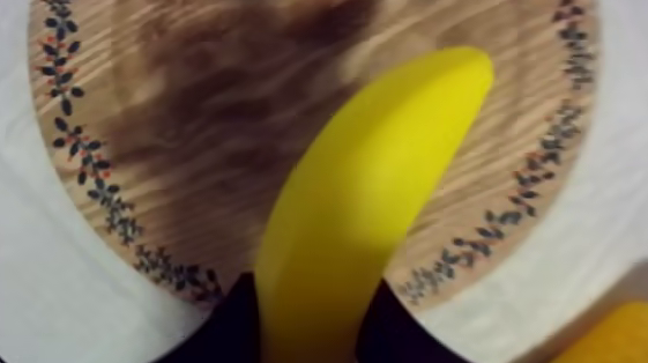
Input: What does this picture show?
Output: It shows a yellow, banana-shaped object held in dark gripper jaws above a round wooden-looking board with a leafy border.
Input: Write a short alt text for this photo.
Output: A yellow banana-like object in a gripper over a round, leaf-bordered board.
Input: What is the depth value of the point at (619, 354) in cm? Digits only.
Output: 24.1
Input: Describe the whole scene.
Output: A smooth yellow object shaped like a banana rises from the bottom edge between dark gripper jaws. Behind it is a round, wood-grained board decorated with dark leaves and small red dots, resting on a white surface. Part of a yellow-orange object shows in the bottom right corner.
